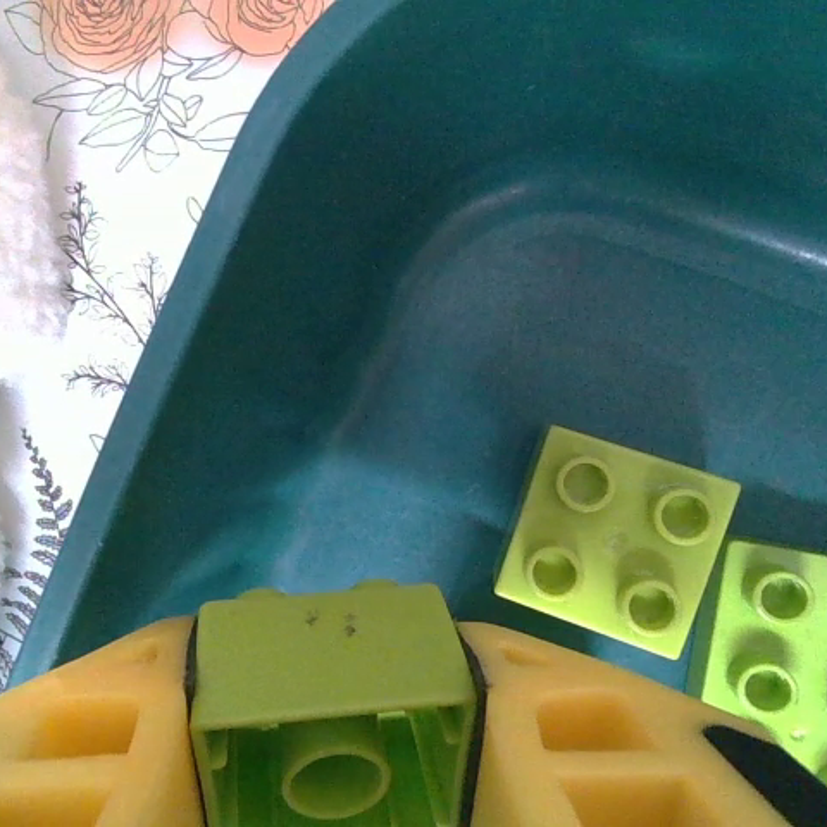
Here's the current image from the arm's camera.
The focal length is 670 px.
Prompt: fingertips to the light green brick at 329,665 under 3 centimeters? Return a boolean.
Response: True

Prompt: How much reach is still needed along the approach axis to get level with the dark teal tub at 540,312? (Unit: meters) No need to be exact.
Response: 0.06

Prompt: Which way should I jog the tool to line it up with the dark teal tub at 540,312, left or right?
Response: right

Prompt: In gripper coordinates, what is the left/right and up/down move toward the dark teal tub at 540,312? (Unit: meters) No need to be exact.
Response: 0.04 right, 0.03 up

